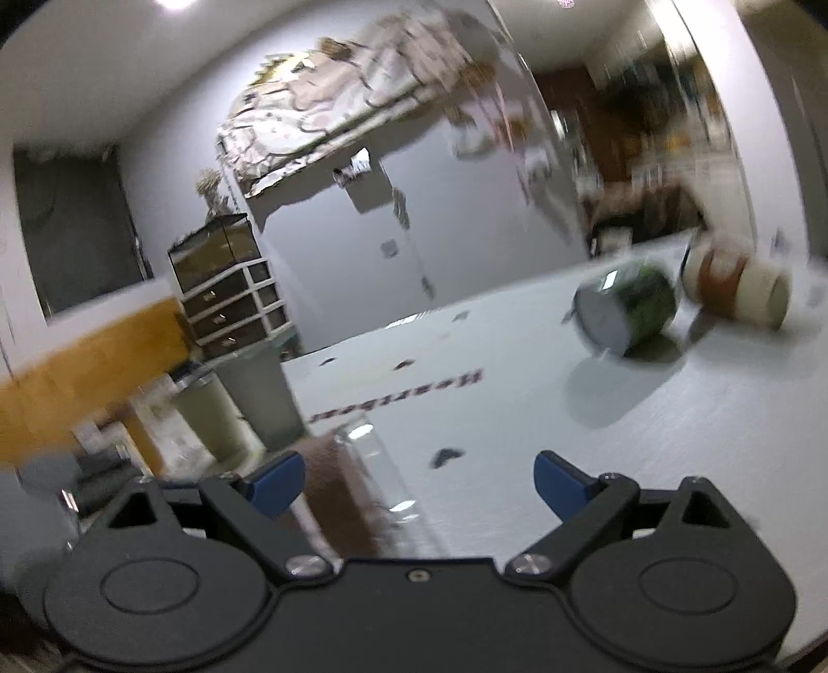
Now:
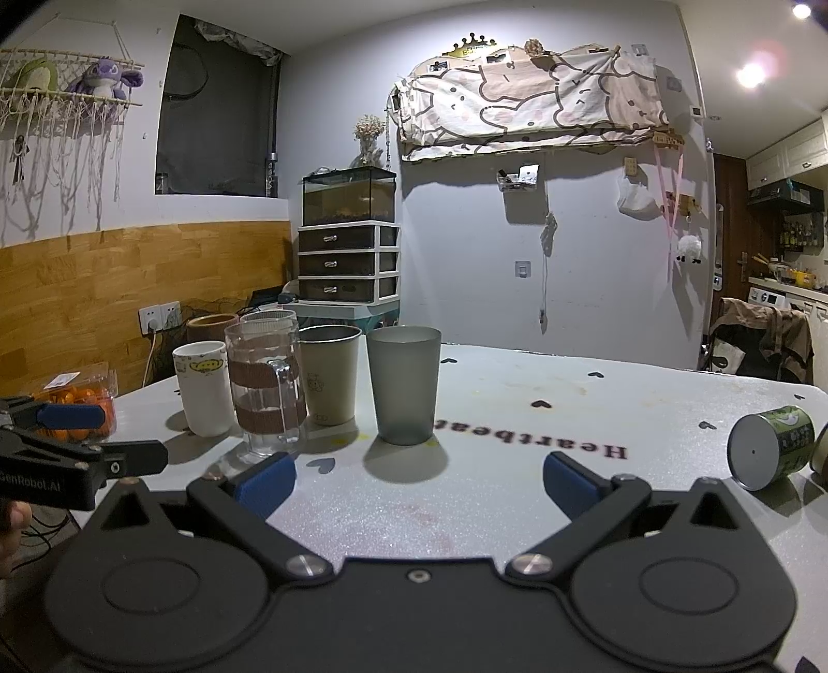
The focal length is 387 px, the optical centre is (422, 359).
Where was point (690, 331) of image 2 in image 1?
[568, 237]
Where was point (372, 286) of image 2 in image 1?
[261, 323]
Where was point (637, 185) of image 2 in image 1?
[464, 128]
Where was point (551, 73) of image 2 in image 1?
[351, 61]
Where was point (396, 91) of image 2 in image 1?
[220, 137]
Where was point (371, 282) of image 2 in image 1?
[260, 320]
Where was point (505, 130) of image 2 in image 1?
[325, 131]
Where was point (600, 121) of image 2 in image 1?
[409, 86]
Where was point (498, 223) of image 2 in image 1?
[351, 218]
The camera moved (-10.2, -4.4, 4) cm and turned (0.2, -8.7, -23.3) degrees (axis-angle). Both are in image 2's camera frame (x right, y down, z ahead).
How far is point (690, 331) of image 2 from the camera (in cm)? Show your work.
In image 1: (568, 237)
Lens distortion: too large to triangulate
Depth ≈ 104.7 cm
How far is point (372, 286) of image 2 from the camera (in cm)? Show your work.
In image 1: (261, 323)
Lens distortion: too large to triangulate
Depth ≈ 125.7 cm
